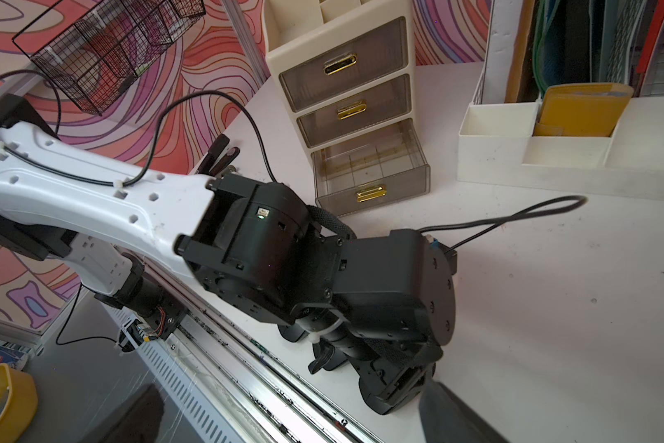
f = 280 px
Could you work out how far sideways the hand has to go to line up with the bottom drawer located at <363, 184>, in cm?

11.1 cm right.

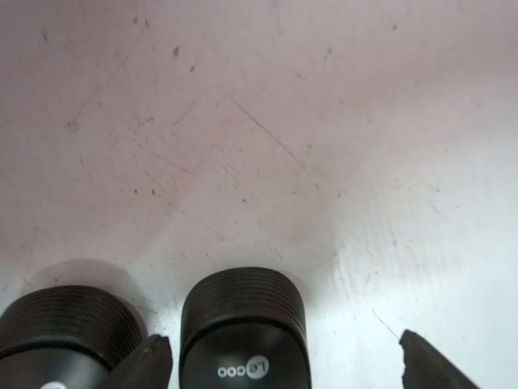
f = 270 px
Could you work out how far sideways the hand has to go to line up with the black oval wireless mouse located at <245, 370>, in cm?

1.5 cm left.

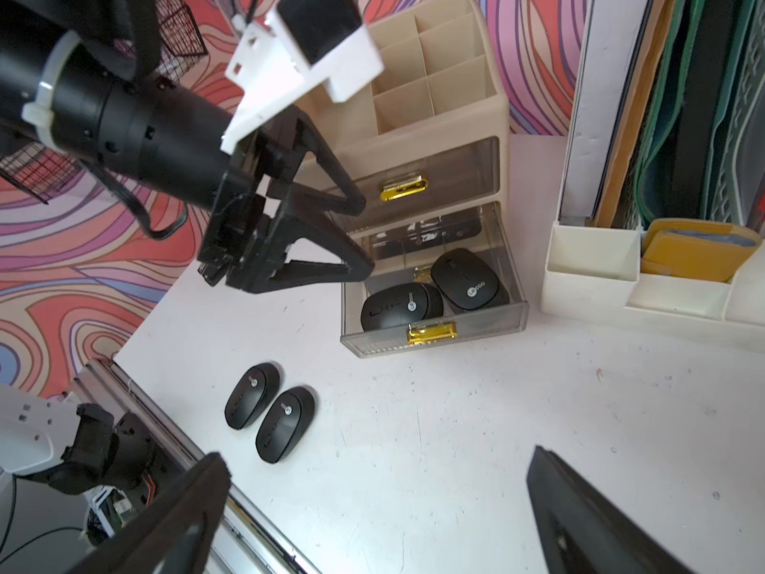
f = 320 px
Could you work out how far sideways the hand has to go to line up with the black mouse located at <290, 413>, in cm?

12.9 cm left.

